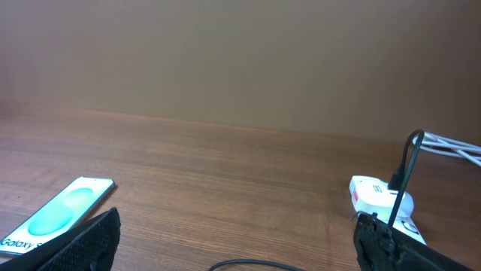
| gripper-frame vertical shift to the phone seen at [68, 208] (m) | down by 0.165 |
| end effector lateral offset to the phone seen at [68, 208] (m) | left by 0.242 |
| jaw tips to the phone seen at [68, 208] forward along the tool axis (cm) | 19.5 |
